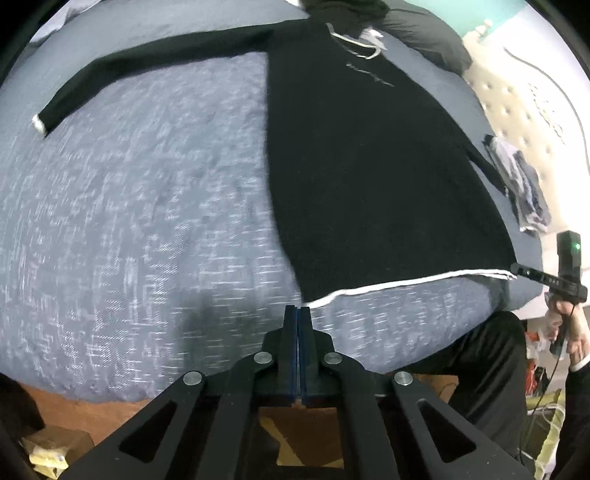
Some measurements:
What's the camera's distance to the point at (240, 203)?
(1) 0.210 meters
(2) 0.107 meters
Answer: 1
What's the camera's distance to the point at (352, 187)?
(1) 0.260 meters
(2) 0.552 meters
(3) 0.804 meters
(4) 0.379 meters
Answer: 1
What's the camera's distance to the point at (170, 153)?
(1) 0.190 meters
(2) 0.106 meters
Answer: 1
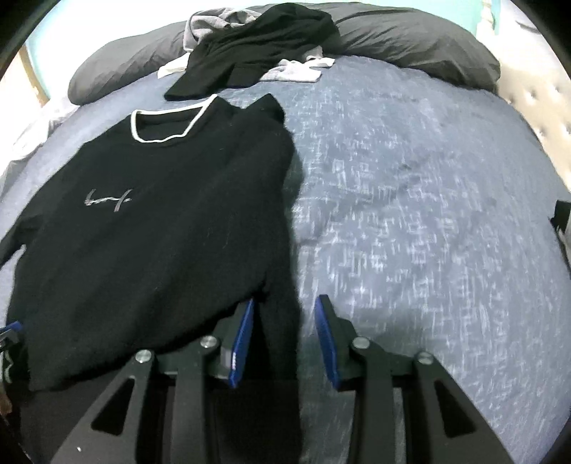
What's the camera's distance to the point at (110, 236)?
(1) 0.147 meters
(2) 0.274 meters
Answer: 1
What's the camera's distance to the point at (176, 127)?
(1) 0.247 meters
(2) 0.055 meters
(3) 0.150 meters
(4) 0.091 meters
Answer: 1
What's the camera's distance to the point at (379, 145)?
(1) 0.122 meters
(2) 0.070 meters
(3) 0.213 meters
Answer: 3
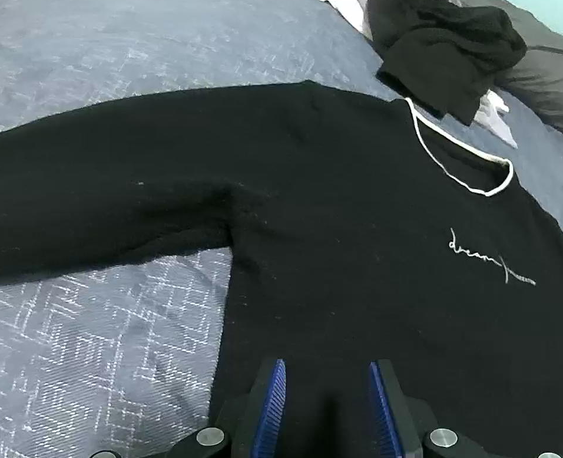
What's the camera's distance to the point at (154, 309)?
(1) 0.721 meters
(2) 0.450 meters
(3) 0.280 meters
(4) 0.175 meters
Answer: 4
What's the camera's distance to the point at (122, 57)?
(1) 0.289 meters
(2) 0.631 meters
Answer: 1
What's the camera's distance to the point at (313, 321)?
(1) 0.119 meters
(2) 0.072 meters
(3) 0.198 meters
Answer: 3
